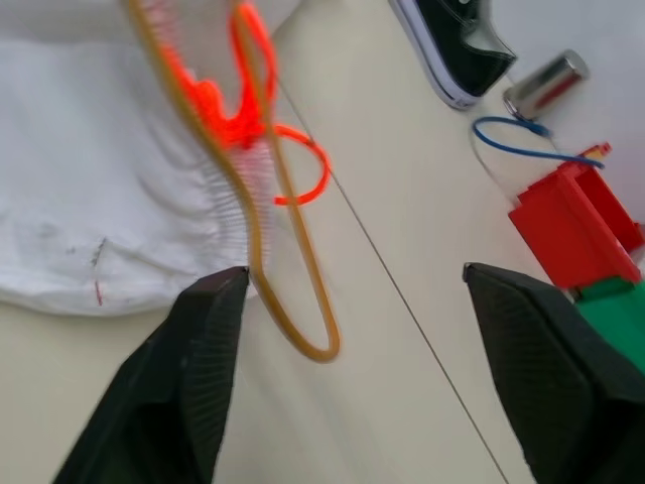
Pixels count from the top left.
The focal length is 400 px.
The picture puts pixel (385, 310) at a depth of 0.302m.
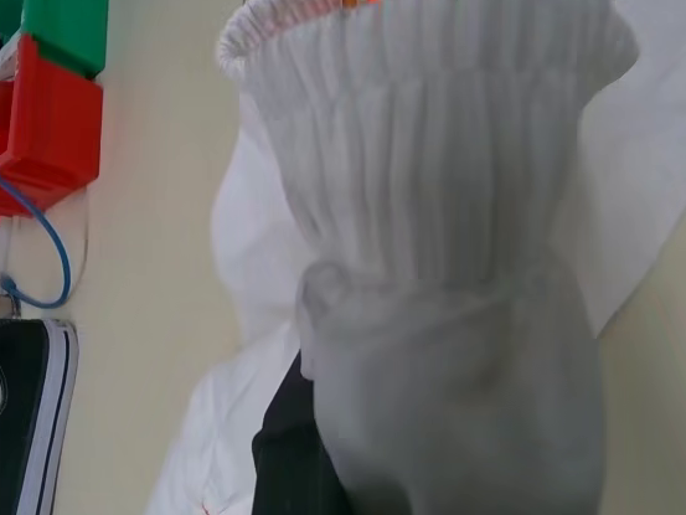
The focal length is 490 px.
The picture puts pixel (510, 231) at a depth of 0.082m.
